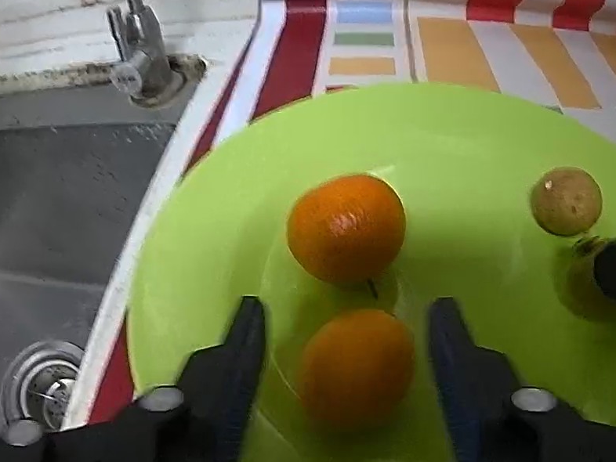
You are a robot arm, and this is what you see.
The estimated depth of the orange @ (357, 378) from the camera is 12.1 cm.
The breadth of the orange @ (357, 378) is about 3.2 cm.
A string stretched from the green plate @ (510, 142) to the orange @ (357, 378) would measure 14.2 cm.
